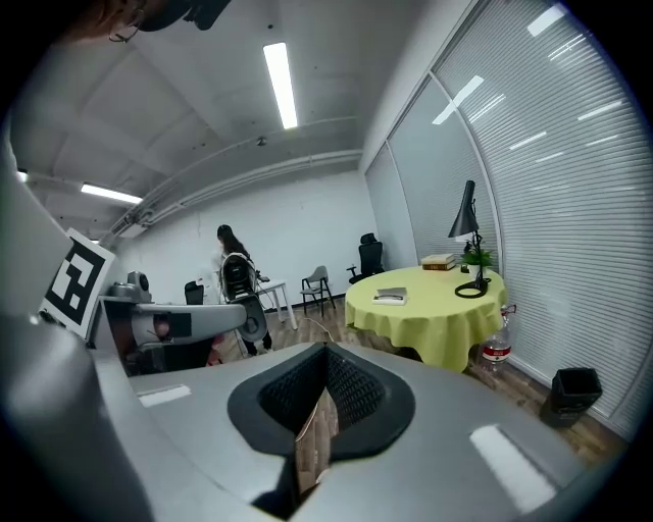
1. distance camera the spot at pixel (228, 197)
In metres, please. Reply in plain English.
Looks like 2.99 m.
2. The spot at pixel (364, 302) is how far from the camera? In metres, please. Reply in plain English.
That's 0.82 m.
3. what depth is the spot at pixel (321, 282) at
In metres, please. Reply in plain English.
2.51 m, roughly.
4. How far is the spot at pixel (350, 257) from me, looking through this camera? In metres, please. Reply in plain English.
Roughly 3.10 m.
